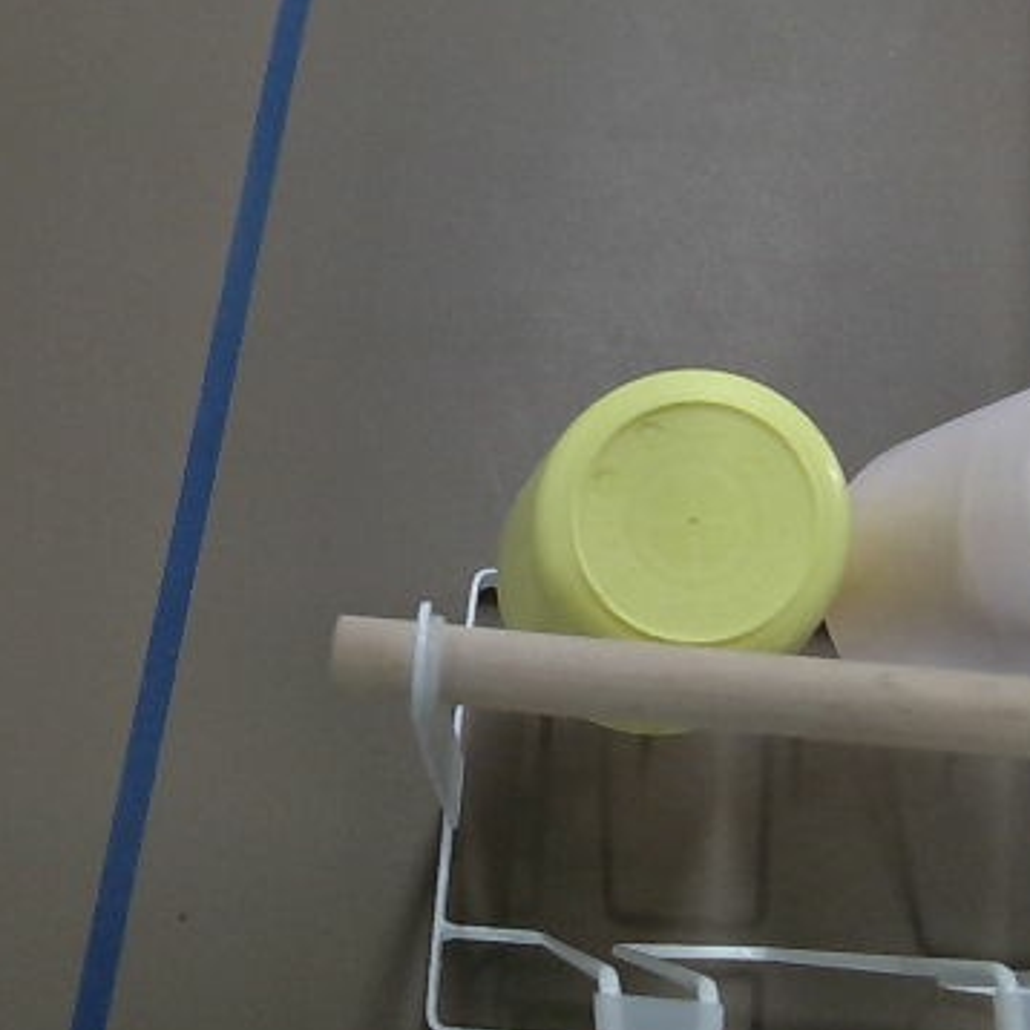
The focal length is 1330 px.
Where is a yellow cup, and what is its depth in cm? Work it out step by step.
Location: (683, 516)
Edge pixels: (523, 492), (847, 519)
Size in the image = √((847 − 523)² + (519 − 492)²) = 325 px
Physical size ≈ 5.8 cm
Depth = focal length × physical size ÷ size in the image = 1330 × 5.8 ÷ 325 = 23.7 cm
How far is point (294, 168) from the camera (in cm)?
43.8
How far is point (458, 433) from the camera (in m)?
0.414
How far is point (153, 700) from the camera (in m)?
0.396
